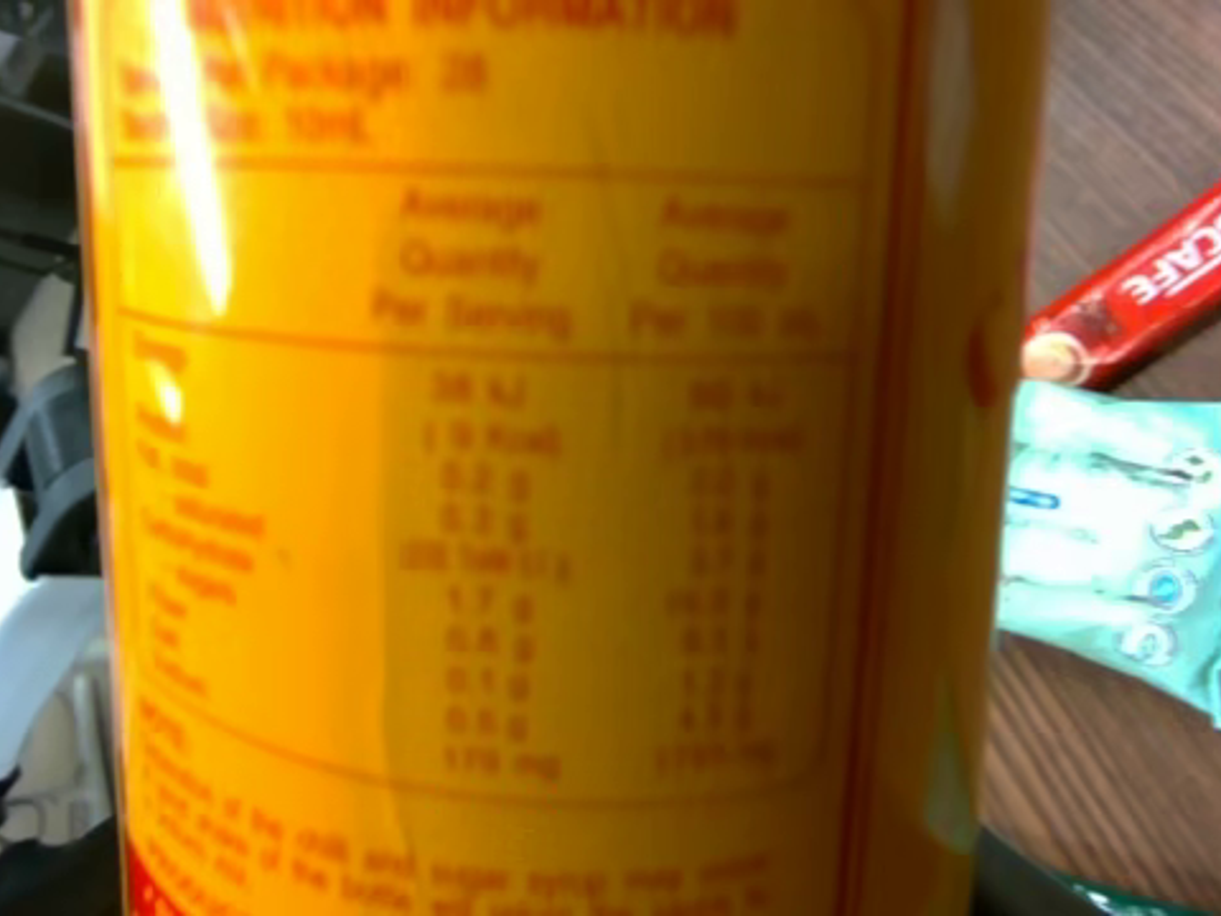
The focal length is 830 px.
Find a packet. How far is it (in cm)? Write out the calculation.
Pixel: (1163, 492)
Edge pixels: (1153, 685), (1176, 403)
Span in the image = √((1176 - 1153)² + (685 - 403)²) = 283 px
Physical span ≈ 7.3 cm
Distance = focal length · physical span / span in the image = 830 · 7.3 / 283 = 21.4 cm
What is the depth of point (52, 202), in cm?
210.8
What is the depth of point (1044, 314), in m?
0.249
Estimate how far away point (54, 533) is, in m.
0.302
